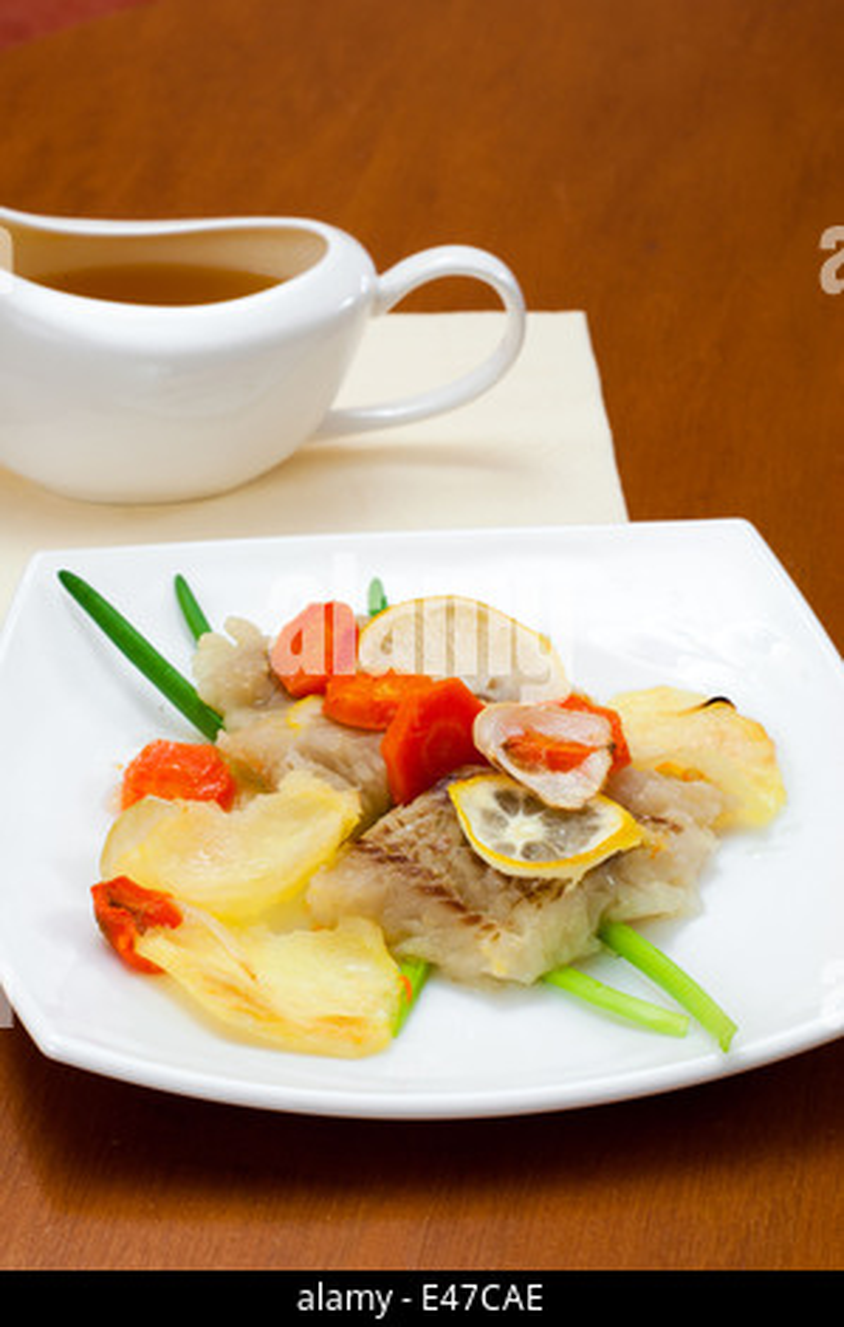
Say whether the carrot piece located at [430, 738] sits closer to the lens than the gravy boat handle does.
Yep.

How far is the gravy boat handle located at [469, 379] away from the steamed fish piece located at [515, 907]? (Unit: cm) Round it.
31 cm.

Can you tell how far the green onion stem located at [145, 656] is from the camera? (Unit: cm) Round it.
72 cm.

